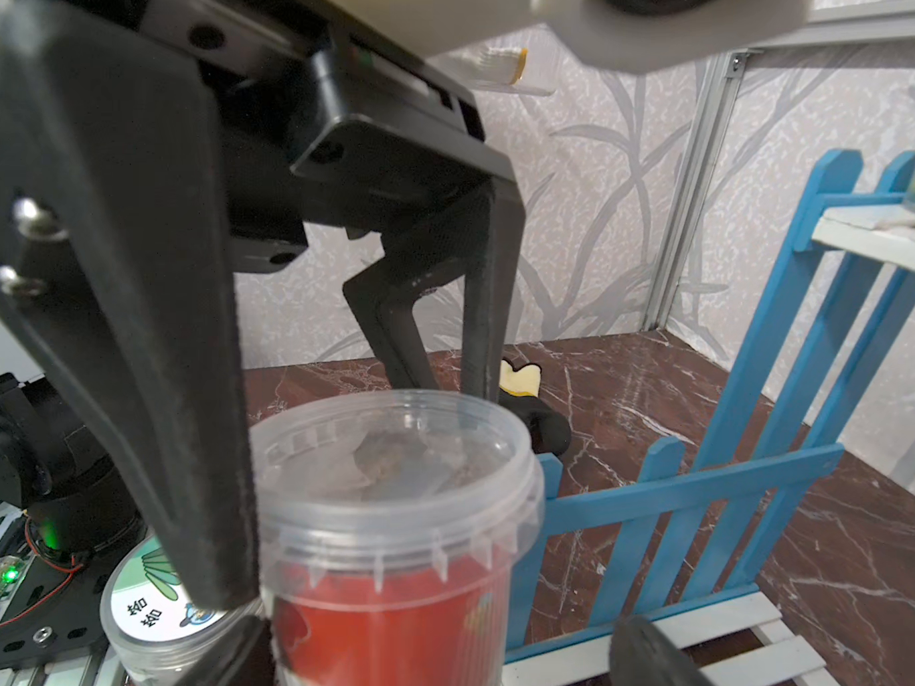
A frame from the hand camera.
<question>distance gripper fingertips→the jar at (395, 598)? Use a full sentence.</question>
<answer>The separation between the fingertips and the jar at (395, 598) measures 27 millimeters.</answer>
